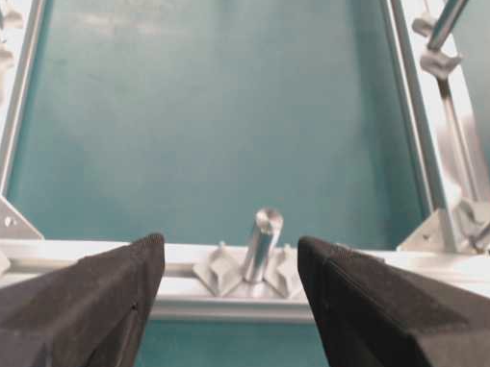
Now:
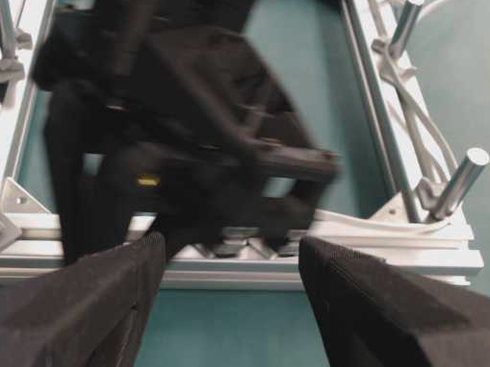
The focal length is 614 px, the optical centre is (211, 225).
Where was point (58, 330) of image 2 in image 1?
on the gripper
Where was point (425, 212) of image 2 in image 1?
[465, 240]
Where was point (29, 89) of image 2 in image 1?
[19, 80]
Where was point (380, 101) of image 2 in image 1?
[419, 94]
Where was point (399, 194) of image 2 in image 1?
[435, 213]
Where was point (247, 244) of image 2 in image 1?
[263, 280]
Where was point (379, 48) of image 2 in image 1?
[421, 29]
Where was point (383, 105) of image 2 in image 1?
[422, 100]
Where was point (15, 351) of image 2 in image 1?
on the gripper
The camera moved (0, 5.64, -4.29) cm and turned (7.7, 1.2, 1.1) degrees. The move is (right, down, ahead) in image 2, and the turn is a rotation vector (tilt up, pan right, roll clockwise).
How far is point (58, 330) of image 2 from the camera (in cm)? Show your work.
Same point in image 1: it moves with the camera, so can't triangulate
Depth by eye ≈ 8.2 cm
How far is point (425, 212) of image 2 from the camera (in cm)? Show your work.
Same point in image 1: (465, 240)
Lens distortion: small
Without the rotation = (465, 240) rotated by (-7.7, -1.2, -1.1) degrees = (454, 318)
Parallax in y = 318 - 212 = 106 px
Pixels from centre = 318 - 225 = 93 px
Depth = (focal length · move down - pixels from centre · move ahead) / parallax = (614 · 5.64 - 93 · (-4.29)) / 106 = (3462.96 - (-398.97)) / 106 = 3861.93 / 106 = 36.4 cm
